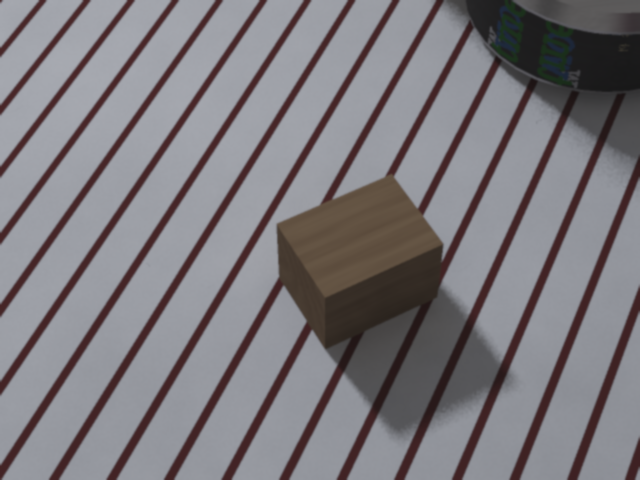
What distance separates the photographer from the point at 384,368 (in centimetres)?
36.8

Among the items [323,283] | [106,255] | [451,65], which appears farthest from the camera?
[451,65]

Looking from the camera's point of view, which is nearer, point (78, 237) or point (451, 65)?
point (78, 237)

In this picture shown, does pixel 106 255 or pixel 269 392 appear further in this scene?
pixel 106 255

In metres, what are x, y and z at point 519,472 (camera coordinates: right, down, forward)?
(0.052, 0.061, 0.349)

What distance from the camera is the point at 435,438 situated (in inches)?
13.97

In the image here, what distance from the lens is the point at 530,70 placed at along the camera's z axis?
42.5cm

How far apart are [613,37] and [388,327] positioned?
0.113 meters

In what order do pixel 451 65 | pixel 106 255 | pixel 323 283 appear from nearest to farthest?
pixel 323 283
pixel 106 255
pixel 451 65

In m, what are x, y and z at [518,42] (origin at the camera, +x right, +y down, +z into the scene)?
(0.062, -0.062, 0.420)

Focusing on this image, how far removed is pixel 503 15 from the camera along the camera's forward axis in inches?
16.45

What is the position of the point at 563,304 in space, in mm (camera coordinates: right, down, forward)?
(69, 18, 380)

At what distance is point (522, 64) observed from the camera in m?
0.425

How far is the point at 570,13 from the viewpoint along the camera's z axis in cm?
40.2

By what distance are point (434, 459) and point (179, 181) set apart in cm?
11.9

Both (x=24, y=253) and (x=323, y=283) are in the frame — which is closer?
(x=323, y=283)

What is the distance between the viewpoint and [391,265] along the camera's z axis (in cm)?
35.7

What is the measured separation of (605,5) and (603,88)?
3.0 cm

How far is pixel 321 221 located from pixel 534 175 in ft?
0.259

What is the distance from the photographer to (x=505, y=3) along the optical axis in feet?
1.357

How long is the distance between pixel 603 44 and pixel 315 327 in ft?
0.411

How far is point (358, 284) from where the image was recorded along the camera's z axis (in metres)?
0.354
